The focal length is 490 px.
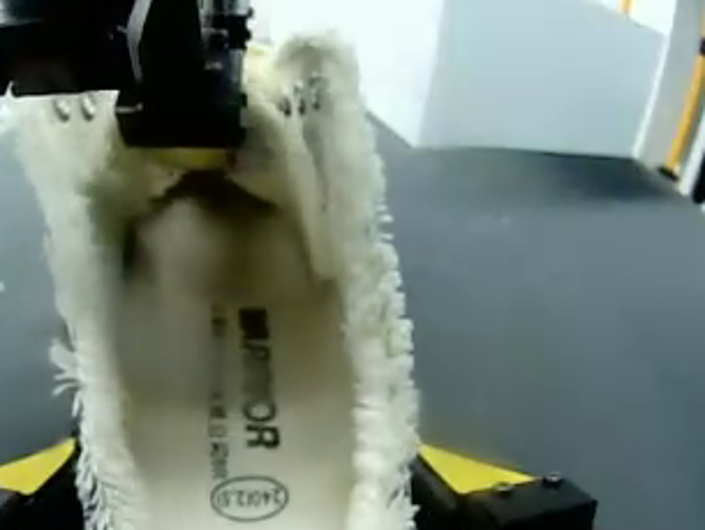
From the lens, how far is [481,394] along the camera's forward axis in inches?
6.57

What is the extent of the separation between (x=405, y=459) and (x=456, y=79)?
0.961 ft

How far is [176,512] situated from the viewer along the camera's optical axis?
90mm

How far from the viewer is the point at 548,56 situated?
13.38 inches

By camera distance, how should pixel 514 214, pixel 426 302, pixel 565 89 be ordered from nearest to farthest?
pixel 426 302, pixel 514 214, pixel 565 89

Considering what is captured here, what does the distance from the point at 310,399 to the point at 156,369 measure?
0.041 metres

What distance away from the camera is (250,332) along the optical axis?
0.443 ft

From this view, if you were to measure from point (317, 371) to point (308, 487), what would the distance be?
0.035 metres

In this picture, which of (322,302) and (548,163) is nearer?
(322,302)

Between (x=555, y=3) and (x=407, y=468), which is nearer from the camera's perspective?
(x=407, y=468)

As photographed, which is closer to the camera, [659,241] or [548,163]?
[659,241]

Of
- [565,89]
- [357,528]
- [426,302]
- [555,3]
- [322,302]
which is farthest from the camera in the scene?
[565,89]

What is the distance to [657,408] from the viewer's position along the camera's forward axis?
6.84 inches

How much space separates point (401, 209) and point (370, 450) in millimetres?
190

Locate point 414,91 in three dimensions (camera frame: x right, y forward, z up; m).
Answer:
(0.048, 0.331, 0.121)

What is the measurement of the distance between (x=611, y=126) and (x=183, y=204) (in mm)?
426

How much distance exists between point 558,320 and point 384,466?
15.2 cm

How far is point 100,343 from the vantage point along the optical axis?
0.087 metres

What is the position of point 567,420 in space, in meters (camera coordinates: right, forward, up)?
(0.082, 0.162, -0.055)

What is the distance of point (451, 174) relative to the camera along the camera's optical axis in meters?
0.316

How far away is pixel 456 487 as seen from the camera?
0.283 ft

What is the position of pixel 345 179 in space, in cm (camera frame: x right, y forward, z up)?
(-0.1, 11.1, 1.9)

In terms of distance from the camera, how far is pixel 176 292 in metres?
0.137
